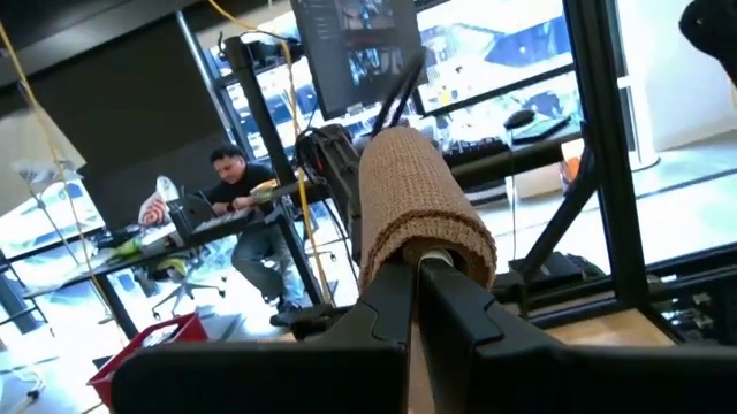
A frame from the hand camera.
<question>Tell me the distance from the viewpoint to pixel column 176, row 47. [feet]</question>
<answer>10.2 ft</answer>
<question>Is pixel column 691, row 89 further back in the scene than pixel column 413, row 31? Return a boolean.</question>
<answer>True</answer>
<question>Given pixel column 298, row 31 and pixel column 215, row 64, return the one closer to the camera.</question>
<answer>Pixel column 298, row 31</answer>
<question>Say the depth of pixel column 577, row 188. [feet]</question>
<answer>1.7 ft</answer>
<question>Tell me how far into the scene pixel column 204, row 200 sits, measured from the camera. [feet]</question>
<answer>7.2 ft</answer>
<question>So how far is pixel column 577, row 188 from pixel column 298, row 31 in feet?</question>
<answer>2.1 ft</answer>
